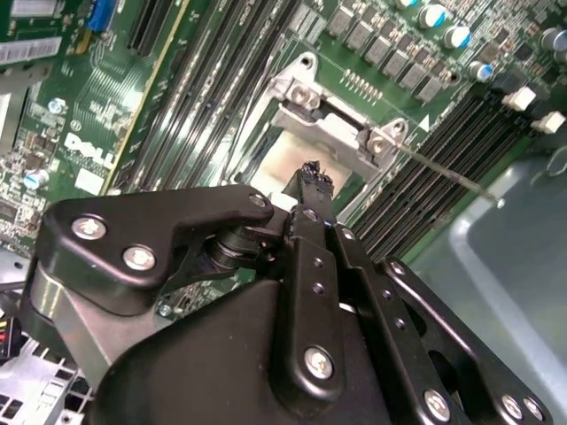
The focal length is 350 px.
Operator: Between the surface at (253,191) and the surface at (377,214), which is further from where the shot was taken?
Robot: The surface at (377,214) is further.
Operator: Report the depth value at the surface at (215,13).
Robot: I'd say 15.0 cm.
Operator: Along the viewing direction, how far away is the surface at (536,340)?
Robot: 13.5 cm or so.
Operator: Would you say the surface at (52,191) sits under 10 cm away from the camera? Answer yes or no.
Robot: No
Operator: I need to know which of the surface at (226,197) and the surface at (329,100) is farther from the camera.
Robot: The surface at (329,100) is further away.
